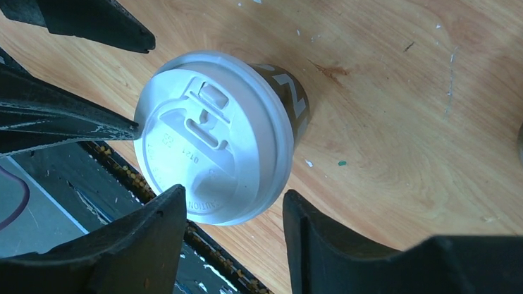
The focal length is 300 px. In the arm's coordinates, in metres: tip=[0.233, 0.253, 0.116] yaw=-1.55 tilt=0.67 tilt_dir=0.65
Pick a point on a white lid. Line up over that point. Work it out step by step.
White lid: at (214, 143)
Spot straight below the gripper: (233, 192)
Offset right in the image ≈ -0.006 m
Offset up in the image ≈ 0.025 m
Image right, in the arm's axes = (cos(yaw), sin(yaw)) = (cos(-1.55), sin(-1.55)) = (0.021, -1.000)
Image up, in the arm's axes = (-sin(yaw), cos(yaw)) = (1.000, 0.021)
Move = offset right · image right + offset up · image up = -0.006 · (0.021, -1.000) + 0.025 · (1.000, 0.021) = (0.025, 0.007) m
New position = tip + move = (0.233, 0.253) + (0.025, 0.007) = (0.258, 0.260) m
Length of the move = √(0.025² + 0.007²) = 0.026 m
Lined up to begin with (within 0.02 m)? 0.026 ≥ 0.02, so no
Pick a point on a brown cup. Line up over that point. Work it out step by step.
Brown cup: at (280, 80)
Spot straight below the gripper: (233, 192)
Offset right in the image ≈ 0.000 m
Offset up in the image ≈ 0.046 m
Image right, in the arm's axes = (cos(yaw), sin(yaw)) = (cos(-1.55), sin(-1.55)) = (0.021, -1.000)
Image up, in the arm's axes = (-sin(yaw), cos(yaw)) = (1.000, 0.021)
Move = offset right · image right + offset up · image up = 0.000 · (0.021, -1.000) + 0.046 · (1.000, 0.021) = (0.046, 0.001) m
New position = tip + move = (0.233, 0.253) + (0.046, 0.001) = (0.279, 0.254) m
Length of the move = √(0.046² + 0.001²) = 0.046 m
Lined up to begin with (within 0.02 m)? 0.046 ≥ 0.02, so no
